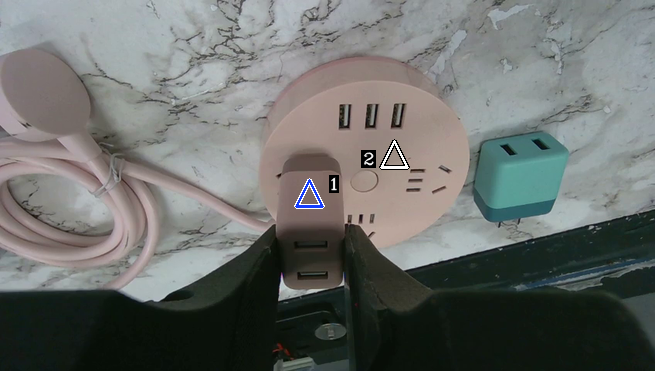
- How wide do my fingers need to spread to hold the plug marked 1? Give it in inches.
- 1.0 inches
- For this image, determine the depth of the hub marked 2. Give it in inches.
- 6.4 inches
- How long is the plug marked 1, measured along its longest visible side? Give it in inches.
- 2.4 inches
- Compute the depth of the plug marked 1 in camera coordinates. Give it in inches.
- 5.3 inches
